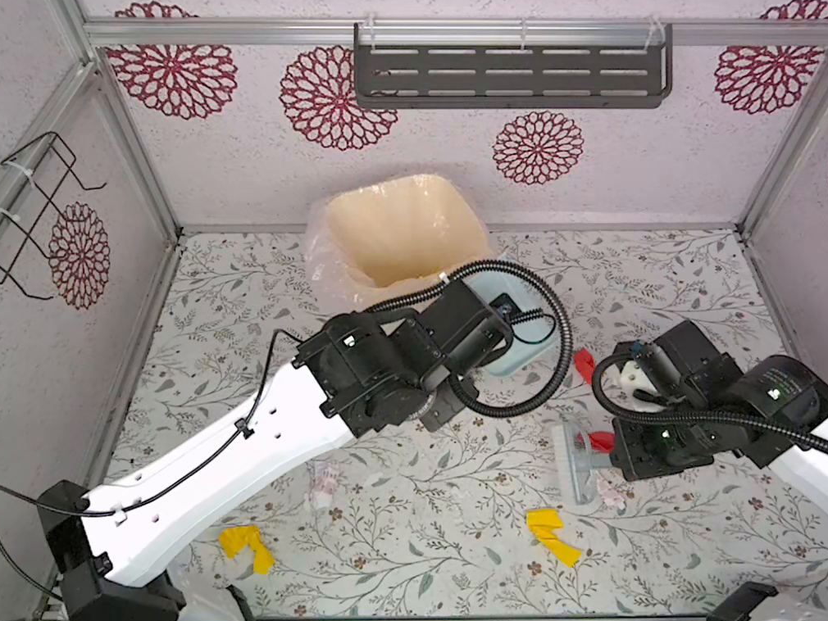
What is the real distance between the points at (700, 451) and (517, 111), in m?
0.70
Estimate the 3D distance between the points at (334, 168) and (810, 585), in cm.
99.8
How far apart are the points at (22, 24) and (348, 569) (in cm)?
86.6
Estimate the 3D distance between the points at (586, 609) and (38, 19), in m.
1.11
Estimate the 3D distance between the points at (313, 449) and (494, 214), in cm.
87.9
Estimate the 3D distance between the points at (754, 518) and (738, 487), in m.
0.05
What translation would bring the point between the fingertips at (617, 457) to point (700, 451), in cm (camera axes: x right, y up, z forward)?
3.0, 5.1, -15.9
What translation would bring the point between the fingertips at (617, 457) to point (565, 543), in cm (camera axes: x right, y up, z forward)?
-3.9, -15.1, 11.3
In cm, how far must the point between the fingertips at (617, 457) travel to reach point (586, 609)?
22.9
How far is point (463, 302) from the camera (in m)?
0.49
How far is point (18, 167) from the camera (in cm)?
78.3
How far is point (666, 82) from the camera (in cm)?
92.6
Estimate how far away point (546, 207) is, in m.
1.26
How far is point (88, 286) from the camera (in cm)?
99.4
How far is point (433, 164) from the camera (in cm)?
117.0
